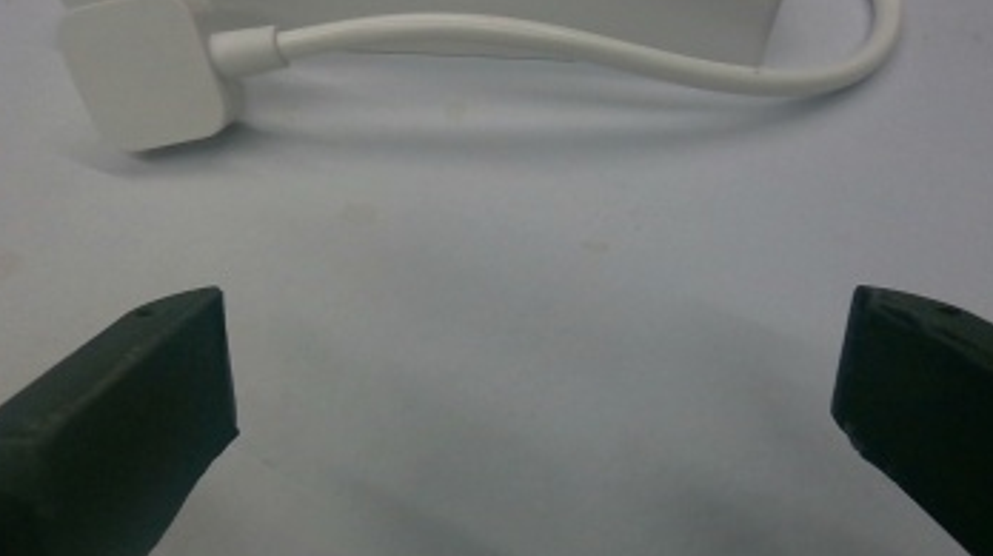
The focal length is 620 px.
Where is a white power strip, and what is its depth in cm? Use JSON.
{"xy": [649, 1], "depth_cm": 16.6}
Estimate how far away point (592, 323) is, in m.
0.135
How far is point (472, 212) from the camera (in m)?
0.154
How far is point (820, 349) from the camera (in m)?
0.129
